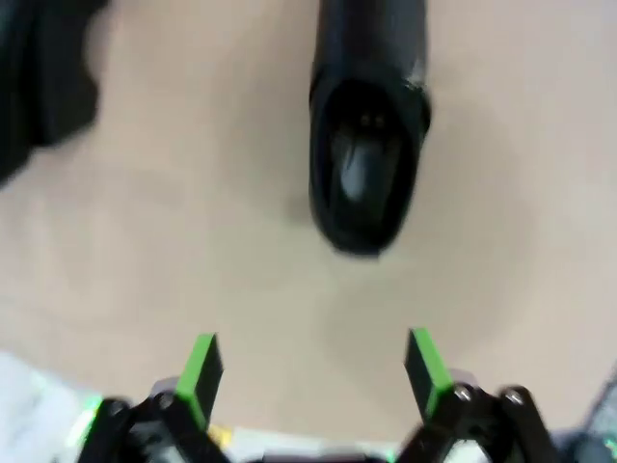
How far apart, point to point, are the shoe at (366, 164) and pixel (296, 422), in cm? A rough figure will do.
34 cm

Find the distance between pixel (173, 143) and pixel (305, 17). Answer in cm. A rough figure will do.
16 cm

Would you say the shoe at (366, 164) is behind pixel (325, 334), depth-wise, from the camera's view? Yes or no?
No

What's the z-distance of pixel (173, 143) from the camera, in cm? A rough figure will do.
30 cm

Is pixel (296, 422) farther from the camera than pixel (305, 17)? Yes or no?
Yes

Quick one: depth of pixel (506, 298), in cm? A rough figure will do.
32 cm

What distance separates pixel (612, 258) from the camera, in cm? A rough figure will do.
29 cm

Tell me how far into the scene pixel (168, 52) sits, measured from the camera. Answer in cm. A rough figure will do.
27 cm

